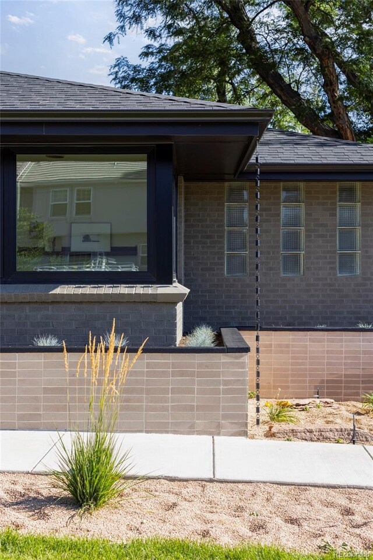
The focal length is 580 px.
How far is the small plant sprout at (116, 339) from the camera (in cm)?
714.8
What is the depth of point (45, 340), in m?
7.184
